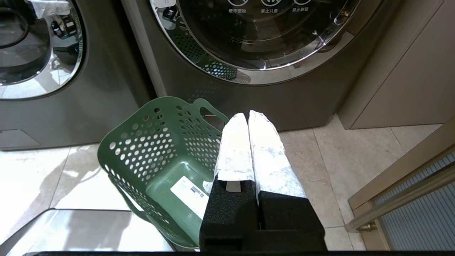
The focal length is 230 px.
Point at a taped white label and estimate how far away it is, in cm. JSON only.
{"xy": [185, 190], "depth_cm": 79.1}
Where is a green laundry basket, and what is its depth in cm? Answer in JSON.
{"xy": [158, 150], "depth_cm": 75.3}
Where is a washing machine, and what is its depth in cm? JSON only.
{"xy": [75, 80], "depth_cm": 64.1}
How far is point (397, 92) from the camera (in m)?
0.743
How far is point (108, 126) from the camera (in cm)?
82.2
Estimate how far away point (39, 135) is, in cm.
80.7
